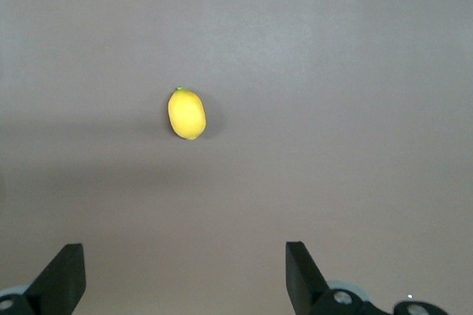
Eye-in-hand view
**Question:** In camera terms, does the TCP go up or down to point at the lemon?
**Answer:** up

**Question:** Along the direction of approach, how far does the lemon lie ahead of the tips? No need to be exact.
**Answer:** 41 centimeters

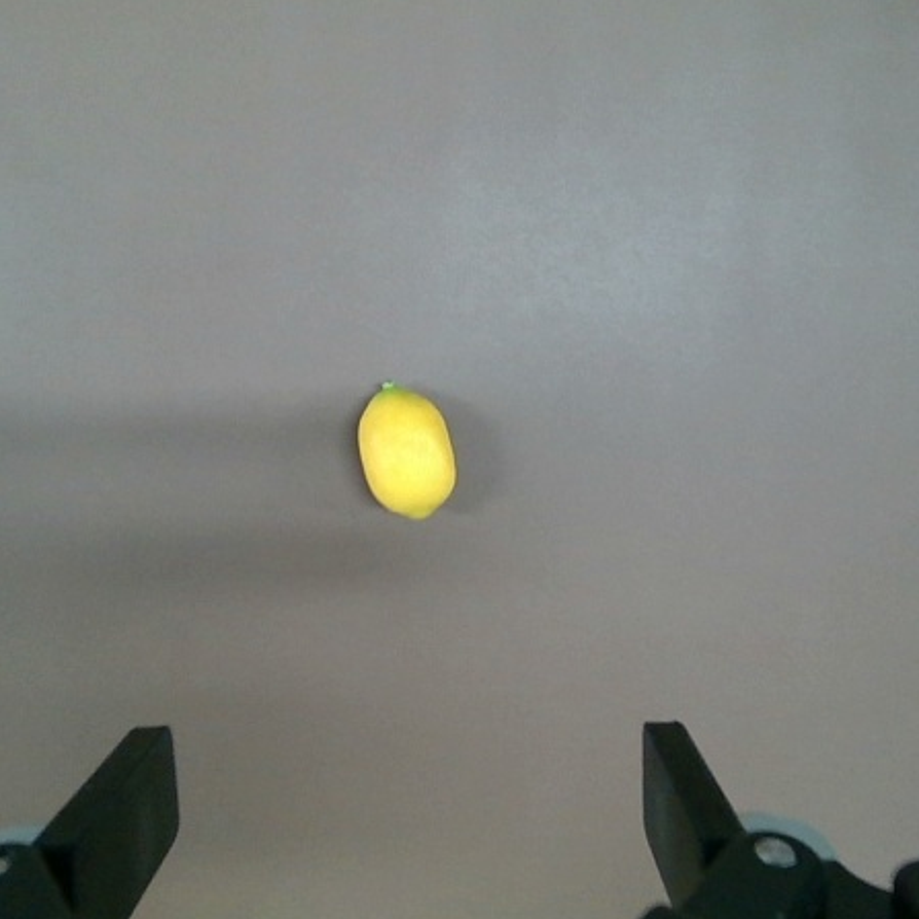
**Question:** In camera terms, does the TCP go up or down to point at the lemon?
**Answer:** up

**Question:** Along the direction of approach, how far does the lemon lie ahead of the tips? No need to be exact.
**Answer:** 35 centimeters

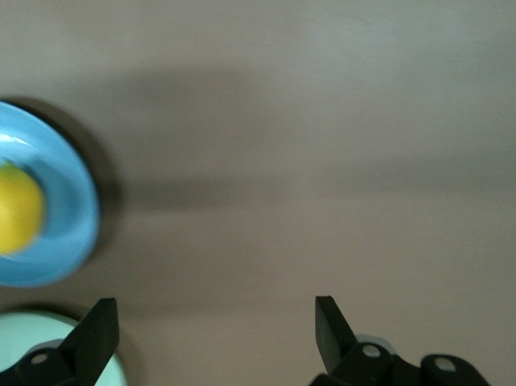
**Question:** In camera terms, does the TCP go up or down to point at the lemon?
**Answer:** up

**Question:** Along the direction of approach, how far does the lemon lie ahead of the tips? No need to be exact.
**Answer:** 14 centimeters

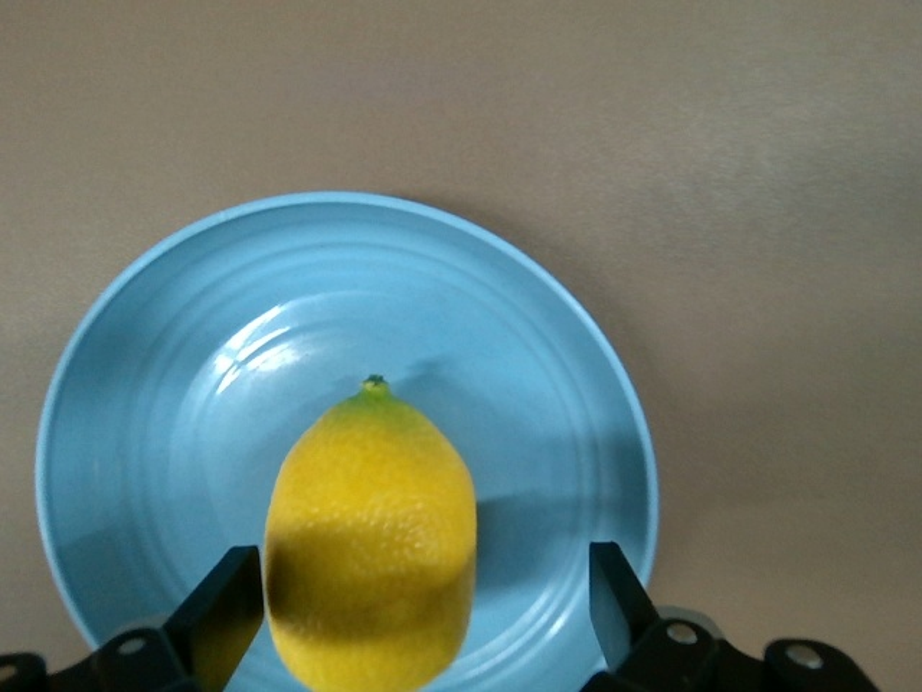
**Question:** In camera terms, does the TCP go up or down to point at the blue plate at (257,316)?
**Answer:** up

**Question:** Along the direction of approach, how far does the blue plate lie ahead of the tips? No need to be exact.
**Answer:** 3 centimeters

